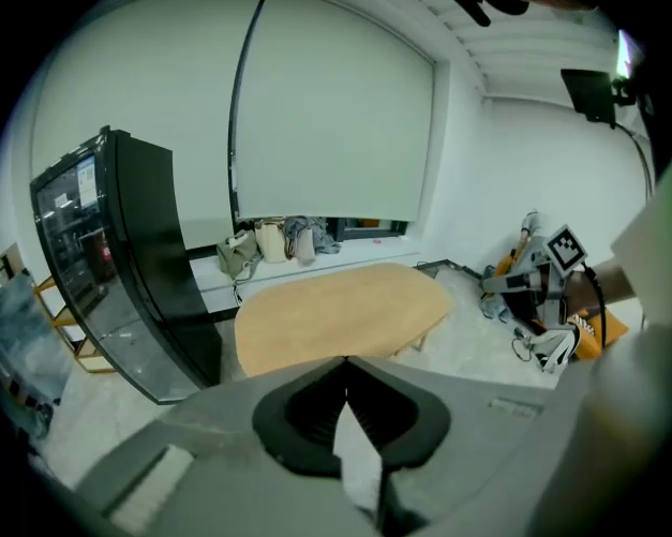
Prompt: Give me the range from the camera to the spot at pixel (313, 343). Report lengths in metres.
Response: Approx. 0.450 metres.

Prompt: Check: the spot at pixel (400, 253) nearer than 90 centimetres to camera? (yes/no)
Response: No.

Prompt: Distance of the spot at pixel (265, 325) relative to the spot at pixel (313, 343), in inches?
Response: Approx. 6.9 inches.

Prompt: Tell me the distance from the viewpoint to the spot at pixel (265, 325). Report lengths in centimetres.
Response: Approx. 49.2 centimetres.

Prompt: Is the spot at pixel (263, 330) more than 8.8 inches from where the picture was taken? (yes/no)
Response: Yes.

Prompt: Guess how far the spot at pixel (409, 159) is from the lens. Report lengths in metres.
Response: Approx. 1.287 metres.

